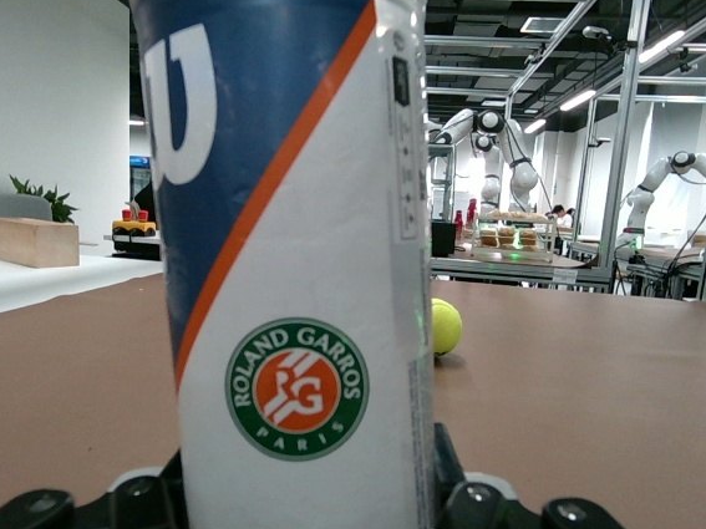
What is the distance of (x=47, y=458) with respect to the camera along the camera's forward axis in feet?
0.941

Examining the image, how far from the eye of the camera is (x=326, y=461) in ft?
0.318

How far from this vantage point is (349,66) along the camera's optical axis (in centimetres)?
9.0

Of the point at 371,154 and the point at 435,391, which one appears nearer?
the point at 371,154

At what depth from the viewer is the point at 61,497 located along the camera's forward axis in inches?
4.19

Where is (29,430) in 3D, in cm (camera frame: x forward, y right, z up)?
(32.0, -21.9, -11.2)

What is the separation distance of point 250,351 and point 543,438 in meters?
0.329

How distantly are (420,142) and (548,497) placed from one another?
26.1 cm

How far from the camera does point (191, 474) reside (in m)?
0.106

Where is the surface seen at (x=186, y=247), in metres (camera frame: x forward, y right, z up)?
(0.097, -0.034, 0.003)

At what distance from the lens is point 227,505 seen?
3.98 inches

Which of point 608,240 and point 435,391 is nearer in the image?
point 435,391

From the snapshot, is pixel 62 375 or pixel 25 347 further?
pixel 25 347

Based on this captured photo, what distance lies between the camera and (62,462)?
0.934 feet

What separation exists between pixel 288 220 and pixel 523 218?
2053 millimetres

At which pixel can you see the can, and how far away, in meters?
(294, 259), 0.092 meters

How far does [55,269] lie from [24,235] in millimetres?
106

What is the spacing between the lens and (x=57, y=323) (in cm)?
59.0
